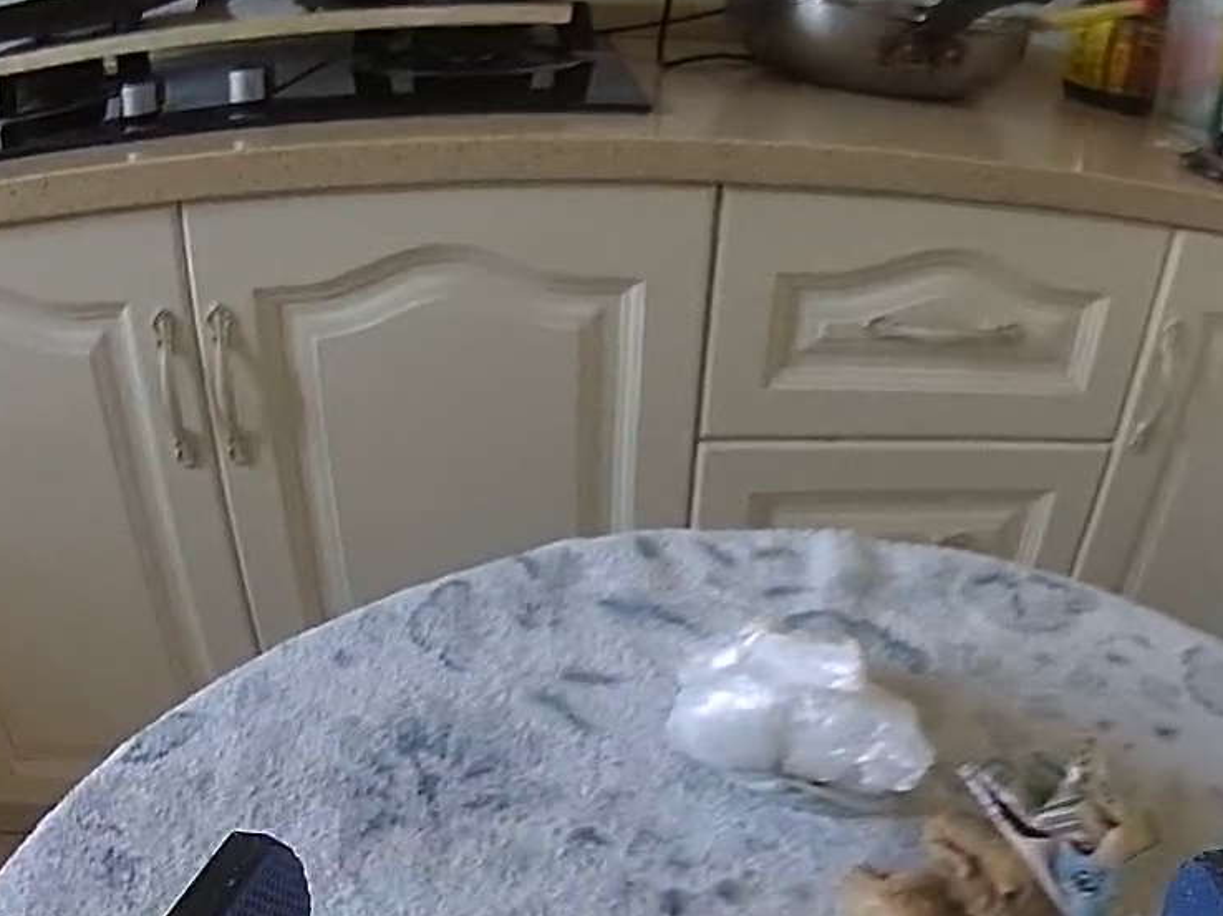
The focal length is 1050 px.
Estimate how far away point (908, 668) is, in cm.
39.9
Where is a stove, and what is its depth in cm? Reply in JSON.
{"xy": [436, 65], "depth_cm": 87.0}
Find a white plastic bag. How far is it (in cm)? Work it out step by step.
Location: (768, 701)
Edges: (680, 687), (920, 728)
Apparent span = sqrt((920 - 680)^2 + (728 - 687)^2) = 243 px
Physical span ≈ 7.3 cm
Distance = focal length * physical span / apparent span = 1050 * 7.3 / 243 = 31.5 cm
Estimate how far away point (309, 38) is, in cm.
91.9
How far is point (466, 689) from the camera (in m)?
0.37
